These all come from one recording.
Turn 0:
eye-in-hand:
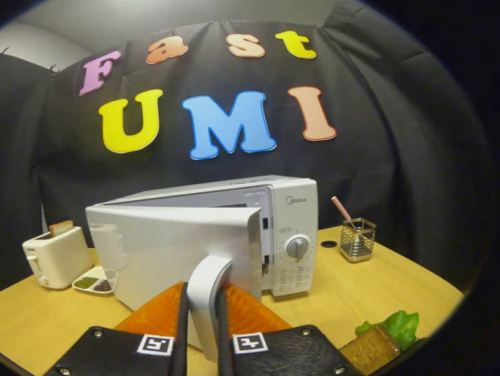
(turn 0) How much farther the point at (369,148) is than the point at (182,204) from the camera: 16.8 in.
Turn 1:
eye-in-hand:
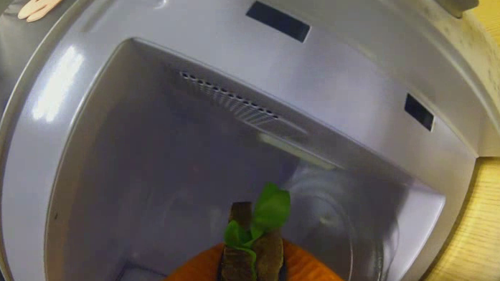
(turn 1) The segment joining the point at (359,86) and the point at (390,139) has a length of 1.2 in.
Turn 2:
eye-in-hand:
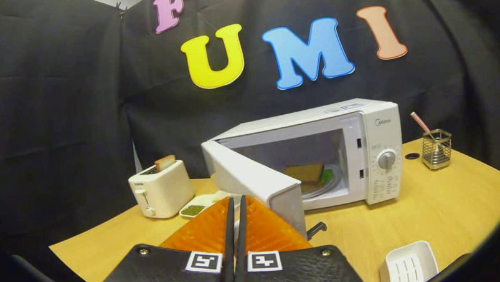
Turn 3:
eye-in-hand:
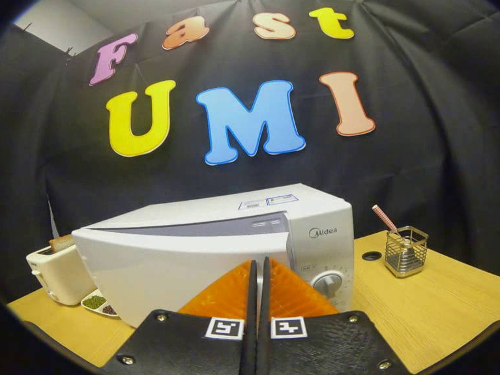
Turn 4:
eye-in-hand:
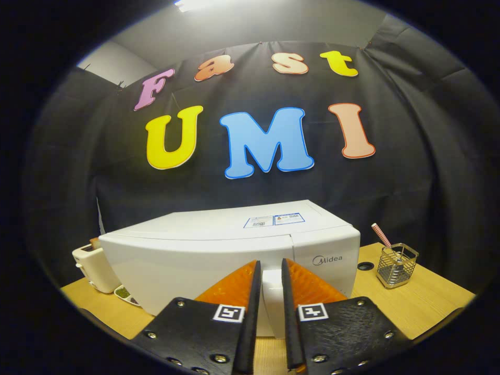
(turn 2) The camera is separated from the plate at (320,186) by 18.9 in.
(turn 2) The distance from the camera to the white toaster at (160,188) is 21.3 in.
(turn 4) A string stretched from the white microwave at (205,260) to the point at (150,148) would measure 30.0 in.
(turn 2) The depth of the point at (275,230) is 4.0 in.
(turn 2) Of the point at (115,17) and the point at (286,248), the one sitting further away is the point at (115,17).
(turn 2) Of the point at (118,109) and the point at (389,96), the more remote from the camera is the point at (118,109).
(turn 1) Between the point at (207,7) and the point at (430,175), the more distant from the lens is the point at (430,175).
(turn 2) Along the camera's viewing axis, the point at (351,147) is 14.9 in out.
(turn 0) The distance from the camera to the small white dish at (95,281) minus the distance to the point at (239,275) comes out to 9.0 in.
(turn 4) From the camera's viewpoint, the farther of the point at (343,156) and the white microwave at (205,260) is the point at (343,156).
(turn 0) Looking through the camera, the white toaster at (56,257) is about 12.0 in away.
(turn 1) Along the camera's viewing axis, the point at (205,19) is 2.7 in out.
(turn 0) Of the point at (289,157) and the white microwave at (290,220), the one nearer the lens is the white microwave at (290,220).
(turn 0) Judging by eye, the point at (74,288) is 11.9 in from the camera.
